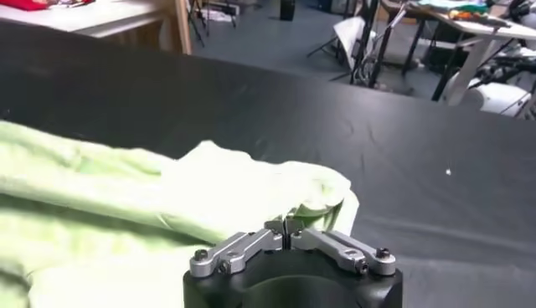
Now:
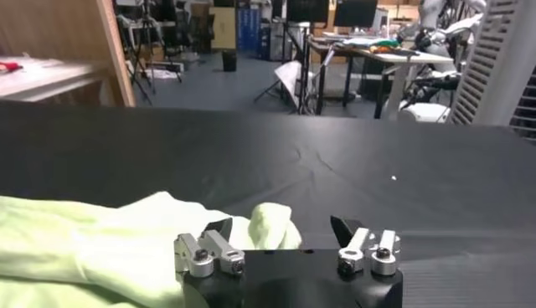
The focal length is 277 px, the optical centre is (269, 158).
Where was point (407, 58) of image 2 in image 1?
[493, 29]
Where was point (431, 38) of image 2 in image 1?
[532, 6]
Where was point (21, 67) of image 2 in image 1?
[94, 0]
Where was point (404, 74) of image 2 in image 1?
[485, 47]
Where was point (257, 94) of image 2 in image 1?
[311, 49]
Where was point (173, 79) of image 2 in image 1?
[228, 22]
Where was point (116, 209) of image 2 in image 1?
[176, 161]
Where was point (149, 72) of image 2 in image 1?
[205, 12]
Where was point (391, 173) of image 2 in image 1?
[444, 165]
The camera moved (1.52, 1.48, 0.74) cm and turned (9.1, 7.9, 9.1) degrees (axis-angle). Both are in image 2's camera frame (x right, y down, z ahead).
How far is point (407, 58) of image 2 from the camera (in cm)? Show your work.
Match in image 1: (493, 29)
Lens distortion: small
With the camera's turn undone = (493, 29) rotated by (-9.1, -7.9, -9.1) degrees = (409, 62)
Shift in y = 62 - 58 = 4 px, too small to triangulate
Depth by eye ≈ 131.8 cm
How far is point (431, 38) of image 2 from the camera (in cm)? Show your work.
Match in image 1: (532, 6)
Lens distortion: small
With the camera's turn undone = (532, 6) rotated by (-9.1, -7.9, -9.1) degrees = (434, 41)
Shift in x = 434 - 431 = 3 px, too small to triangulate
Depth by eye ≈ 204.7 cm
